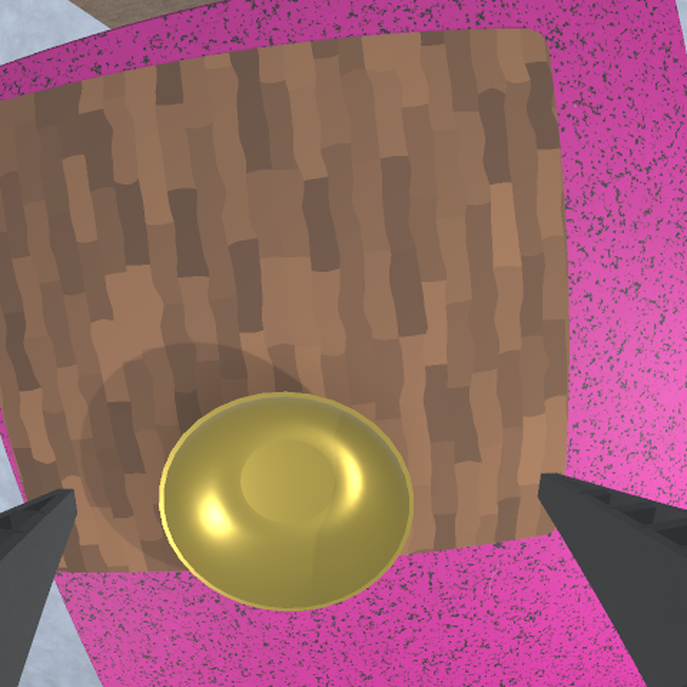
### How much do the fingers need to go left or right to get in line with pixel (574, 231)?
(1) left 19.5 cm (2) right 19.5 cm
(2)

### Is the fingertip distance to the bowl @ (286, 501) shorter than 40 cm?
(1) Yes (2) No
(1)

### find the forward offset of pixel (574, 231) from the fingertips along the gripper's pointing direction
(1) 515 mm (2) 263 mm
(2)

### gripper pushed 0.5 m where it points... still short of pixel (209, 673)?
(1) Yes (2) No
(2)

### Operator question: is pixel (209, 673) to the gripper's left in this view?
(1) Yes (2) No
(1)

